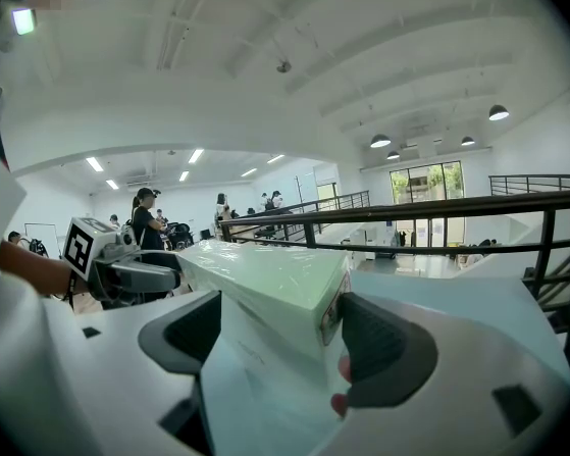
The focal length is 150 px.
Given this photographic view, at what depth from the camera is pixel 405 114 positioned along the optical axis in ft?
11.765

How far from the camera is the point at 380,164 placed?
5888 millimetres

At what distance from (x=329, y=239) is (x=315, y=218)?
2931 mm

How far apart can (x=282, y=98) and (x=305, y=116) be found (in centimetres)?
86.7

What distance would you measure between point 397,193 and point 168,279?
26.221ft

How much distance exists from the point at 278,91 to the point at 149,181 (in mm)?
5613

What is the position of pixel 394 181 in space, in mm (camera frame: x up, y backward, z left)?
(2056, -5953, -4949)

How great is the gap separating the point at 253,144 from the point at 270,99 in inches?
52.79

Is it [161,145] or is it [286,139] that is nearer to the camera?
[161,145]

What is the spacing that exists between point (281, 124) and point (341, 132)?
10.957ft

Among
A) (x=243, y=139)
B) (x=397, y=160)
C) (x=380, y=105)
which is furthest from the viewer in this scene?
(x=397, y=160)

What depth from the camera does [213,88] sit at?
5.982 ft

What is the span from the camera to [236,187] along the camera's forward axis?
21.072 feet

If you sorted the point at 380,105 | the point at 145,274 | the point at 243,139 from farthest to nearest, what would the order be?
the point at 380,105, the point at 243,139, the point at 145,274

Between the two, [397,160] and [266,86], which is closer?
[266,86]

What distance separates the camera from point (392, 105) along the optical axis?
129.13 inches

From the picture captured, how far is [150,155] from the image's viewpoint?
3.634 metres

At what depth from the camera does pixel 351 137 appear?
5414 millimetres

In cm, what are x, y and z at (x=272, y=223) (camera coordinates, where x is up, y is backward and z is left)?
(3.6, -136.6, 11.0)

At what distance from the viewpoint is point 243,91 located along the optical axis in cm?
223.4

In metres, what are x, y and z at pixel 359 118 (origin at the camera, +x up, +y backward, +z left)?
(3.585, -4.140, -2.518)

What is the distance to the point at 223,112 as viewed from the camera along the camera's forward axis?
203.6 cm
